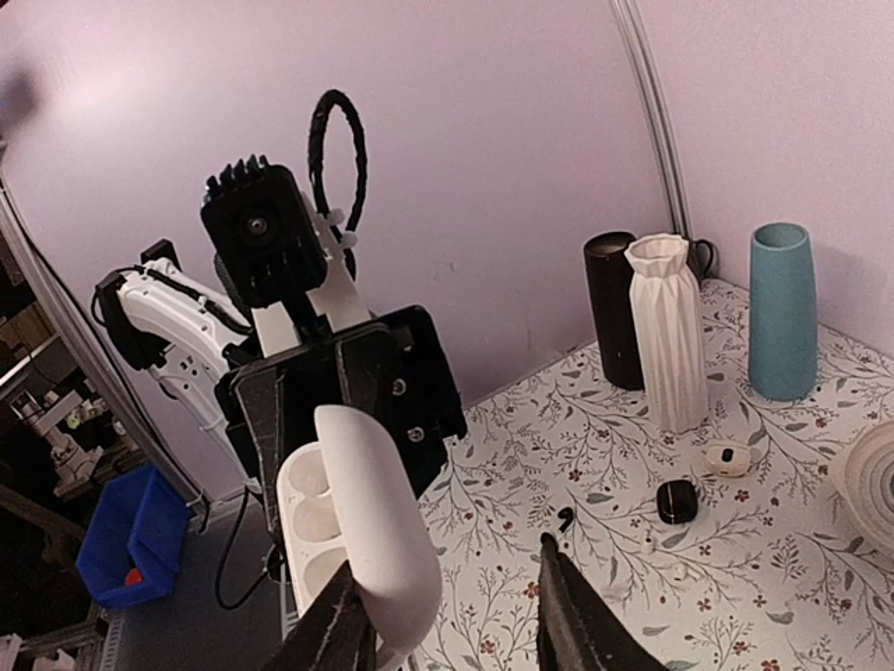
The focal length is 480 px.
Would the gripper still be short of the white ribbed vase at <665, 287> after advancing 300 mm in the direction it points?
Answer: Yep.
Left or right of the gripper: the white ribbed vase at <665, 287>?
Answer: Right for the white ribbed vase at <665, 287>.
